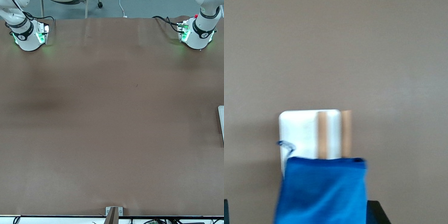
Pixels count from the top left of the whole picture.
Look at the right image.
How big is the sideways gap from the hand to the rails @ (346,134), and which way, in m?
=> 0.075 m to the right
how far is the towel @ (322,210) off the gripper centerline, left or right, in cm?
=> 2.1 cm to the right
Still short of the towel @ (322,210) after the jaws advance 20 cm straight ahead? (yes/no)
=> No
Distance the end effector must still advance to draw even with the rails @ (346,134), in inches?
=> About 10.9 in
